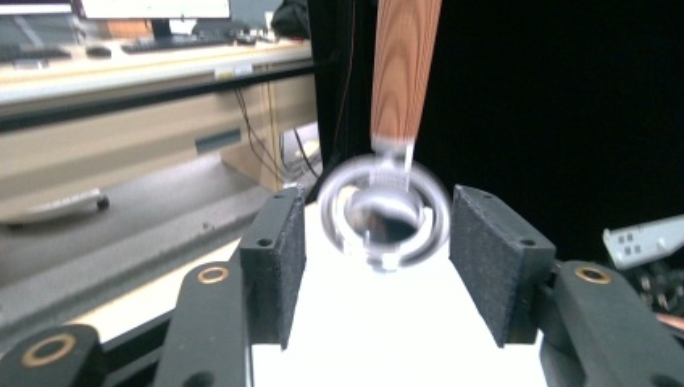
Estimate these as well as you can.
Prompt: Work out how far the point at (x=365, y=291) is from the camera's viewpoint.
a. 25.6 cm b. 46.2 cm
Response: b. 46.2 cm

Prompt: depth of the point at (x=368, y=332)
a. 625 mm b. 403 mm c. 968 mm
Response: b. 403 mm

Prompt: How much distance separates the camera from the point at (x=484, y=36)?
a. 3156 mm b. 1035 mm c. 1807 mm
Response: b. 1035 mm

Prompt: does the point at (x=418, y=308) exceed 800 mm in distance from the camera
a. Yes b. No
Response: b. No

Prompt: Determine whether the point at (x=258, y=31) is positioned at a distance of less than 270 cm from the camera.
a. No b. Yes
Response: b. Yes

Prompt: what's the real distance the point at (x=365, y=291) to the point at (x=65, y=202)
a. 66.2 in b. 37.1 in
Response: a. 66.2 in

